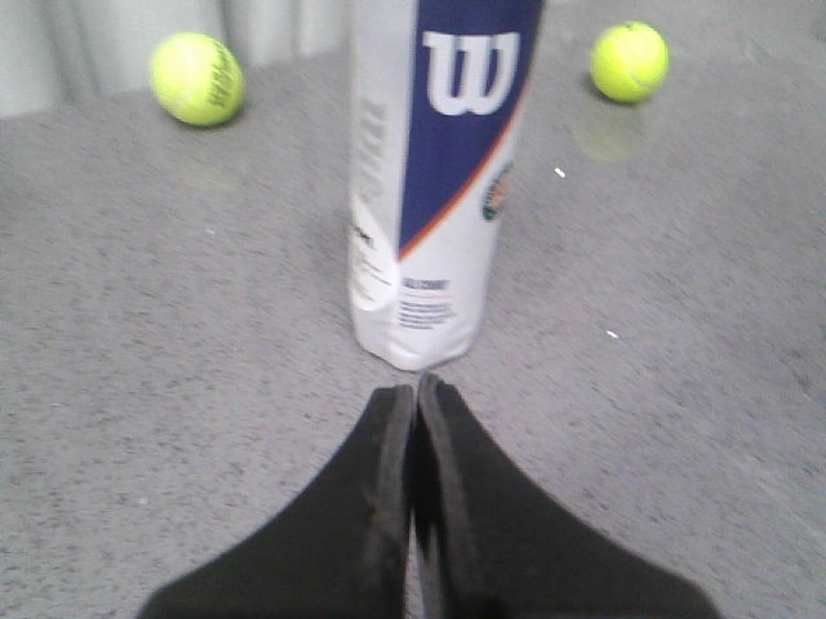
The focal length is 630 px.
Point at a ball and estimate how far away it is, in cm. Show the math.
Position in the image: (196, 74)
Endpoints: (197, 32), (197, 124)
Apparent size = 124 - 32 = 92 px
Real size ~ 6.5 cm
Depth = focal length * real size / apparent size = 630 * 6.5 / 92 = 44.5 cm
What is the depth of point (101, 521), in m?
0.27
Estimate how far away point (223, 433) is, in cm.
30.7
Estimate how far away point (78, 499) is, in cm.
27.8
